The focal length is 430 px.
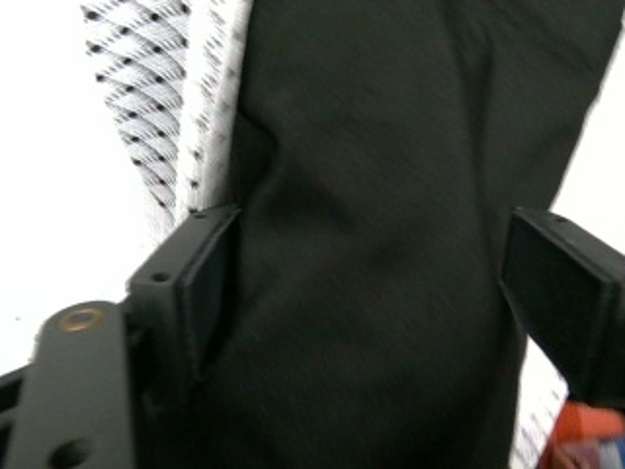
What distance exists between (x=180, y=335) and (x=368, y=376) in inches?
1.34

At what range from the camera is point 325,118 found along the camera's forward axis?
0.281 ft

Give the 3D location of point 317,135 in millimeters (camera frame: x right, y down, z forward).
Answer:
(1, -20, 85)

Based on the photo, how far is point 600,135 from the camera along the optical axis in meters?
0.165

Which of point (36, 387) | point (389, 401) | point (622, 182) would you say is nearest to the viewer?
point (36, 387)

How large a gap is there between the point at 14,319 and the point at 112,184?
5.2 cm

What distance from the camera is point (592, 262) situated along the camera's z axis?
67mm

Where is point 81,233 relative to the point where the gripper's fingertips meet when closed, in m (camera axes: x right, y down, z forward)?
(-0.096, -0.002, 0.038)

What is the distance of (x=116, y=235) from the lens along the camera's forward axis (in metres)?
0.147

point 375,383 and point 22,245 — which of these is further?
point 22,245

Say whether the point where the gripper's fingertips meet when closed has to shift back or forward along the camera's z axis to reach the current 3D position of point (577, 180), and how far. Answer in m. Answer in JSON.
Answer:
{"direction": "forward", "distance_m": 0.050}

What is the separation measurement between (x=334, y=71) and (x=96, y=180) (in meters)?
0.104

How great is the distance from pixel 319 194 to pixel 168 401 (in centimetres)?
4.6

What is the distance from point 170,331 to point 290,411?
2.6cm

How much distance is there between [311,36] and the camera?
87 mm

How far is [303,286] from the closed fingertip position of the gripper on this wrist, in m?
0.036

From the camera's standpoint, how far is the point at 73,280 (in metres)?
0.144

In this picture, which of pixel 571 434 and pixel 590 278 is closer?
pixel 590 278

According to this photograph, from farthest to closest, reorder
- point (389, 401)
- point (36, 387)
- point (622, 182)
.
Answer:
point (622, 182) → point (389, 401) → point (36, 387)

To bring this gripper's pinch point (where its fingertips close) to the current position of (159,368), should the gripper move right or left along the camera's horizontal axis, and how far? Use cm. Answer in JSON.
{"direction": "left", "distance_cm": 4.4}

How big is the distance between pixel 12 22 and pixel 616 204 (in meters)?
0.238

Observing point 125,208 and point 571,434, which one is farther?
point 571,434

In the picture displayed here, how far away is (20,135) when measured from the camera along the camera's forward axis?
0.154 meters

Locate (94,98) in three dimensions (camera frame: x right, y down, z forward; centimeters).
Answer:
(-7.7, -4.8, 15.6)

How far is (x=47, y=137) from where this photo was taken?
0.154 meters

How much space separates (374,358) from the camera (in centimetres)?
7.9

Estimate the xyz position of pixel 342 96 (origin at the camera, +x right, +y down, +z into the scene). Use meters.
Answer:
(0.006, -0.028, 0.086)
